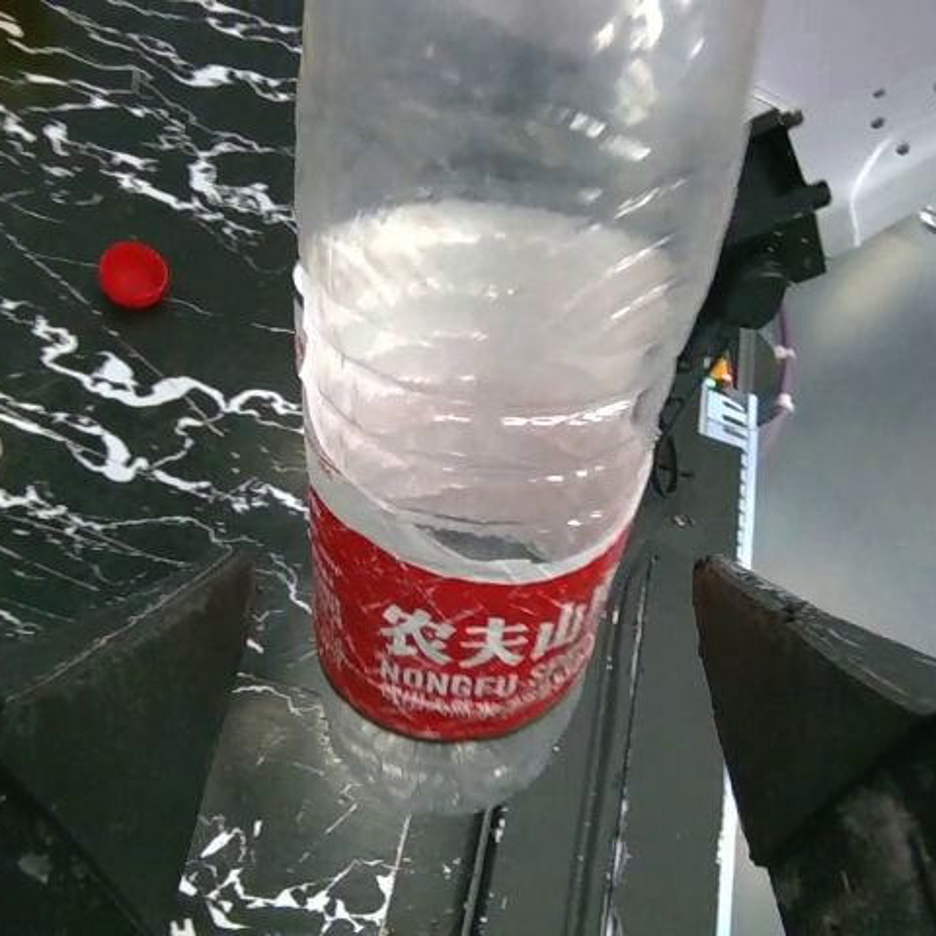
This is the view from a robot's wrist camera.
> how much further forward from the jaw tips to the red cap @ 133,273
About 250 mm
> In this wrist-cam shot, is the red cap @ 133,273 on the left or the right side of the fingers?
Left
> how far is the hand from the bottle @ 519,166 at the finger tips
About 82 mm
> What lateral offset separates the red label @ 441,658 from the gripper's fingertips?
Left by 4 mm
> Range to the red label @ 441,658?
About 133 mm
